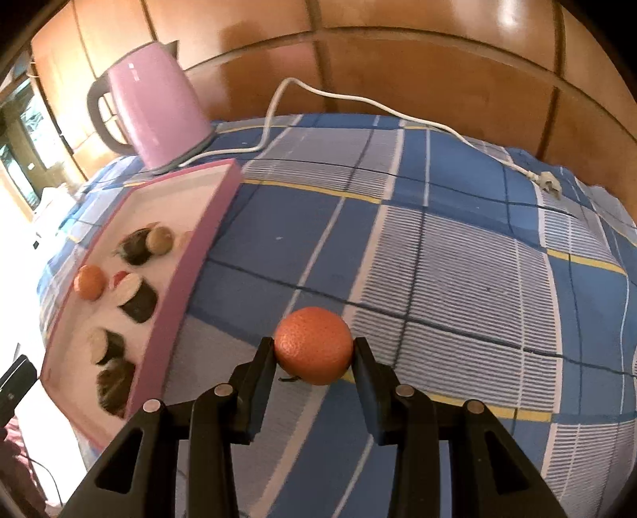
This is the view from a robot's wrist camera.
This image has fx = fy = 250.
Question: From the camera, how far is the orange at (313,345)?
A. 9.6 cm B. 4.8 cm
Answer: A.

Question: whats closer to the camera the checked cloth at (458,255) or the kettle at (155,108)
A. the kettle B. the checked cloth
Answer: B.

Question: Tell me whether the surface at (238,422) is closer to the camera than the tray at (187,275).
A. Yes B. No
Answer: A.

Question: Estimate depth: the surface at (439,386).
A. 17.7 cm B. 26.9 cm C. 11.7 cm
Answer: C.

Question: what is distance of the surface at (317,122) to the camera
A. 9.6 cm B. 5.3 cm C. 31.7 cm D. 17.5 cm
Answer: C.

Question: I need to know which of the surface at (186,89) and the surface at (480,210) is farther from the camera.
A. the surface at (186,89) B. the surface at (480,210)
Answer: A.

